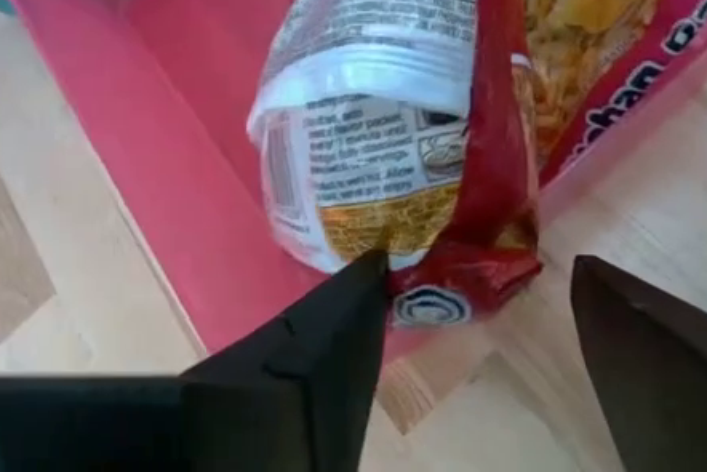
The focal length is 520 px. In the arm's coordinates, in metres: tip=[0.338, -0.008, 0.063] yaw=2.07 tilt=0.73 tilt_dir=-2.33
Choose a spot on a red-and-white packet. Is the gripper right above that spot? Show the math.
Red-and-white packet: pixel (402, 120)
Going straight down, the gripper lands at: (483, 275)
Error right in the image ~ -0.010 m
Error up in the image ~ 0.025 m
Image right, in the arm's axes = (cos(yaw), sin(yaw)) = (cos(2.07), sin(2.07)) = (-0.479, 0.878)
Image up, in the arm's axes = (-sin(yaw), cos(yaw)) = (-0.878, -0.479)
Move = error right * image right + error up * image up = -0.010 * (-0.479, 0.878) + 0.025 * (-0.878, -0.479) = (-0.017, -0.021) m
Target = tip + move = (0.338, -0.008) + (-0.017, -0.021) = (0.321, -0.029) m
Distance to move = sqrt((-0.017)**2 + (-0.021)**2) = 0.027 m
Lined up (within 0.02 m)? 0.027 >= 0.02, so no
